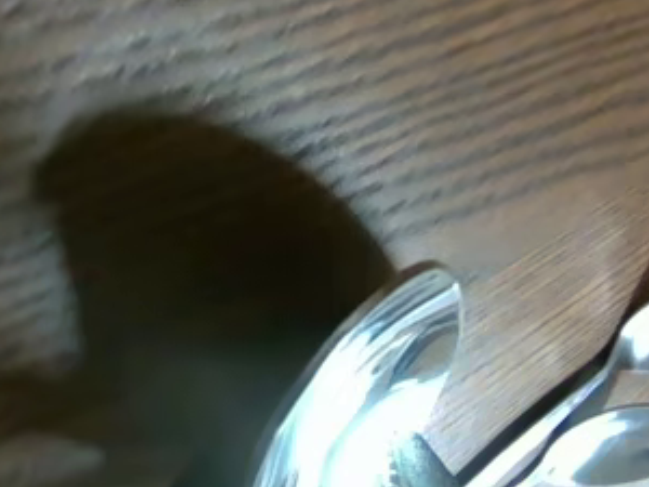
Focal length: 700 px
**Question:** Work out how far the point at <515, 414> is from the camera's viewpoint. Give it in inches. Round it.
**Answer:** The point at <515, 414> sits about 6 in away.

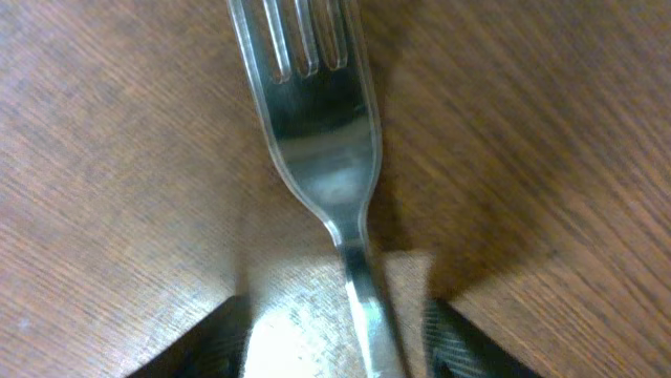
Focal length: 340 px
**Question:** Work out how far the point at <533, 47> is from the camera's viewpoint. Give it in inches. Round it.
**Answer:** The point at <533, 47> sits about 3 in away.

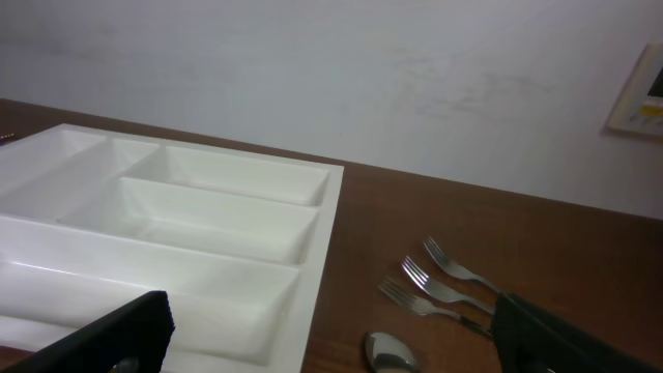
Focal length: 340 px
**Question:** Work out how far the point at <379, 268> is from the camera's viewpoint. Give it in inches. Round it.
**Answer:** The point at <379, 268> sits about 15 in away.

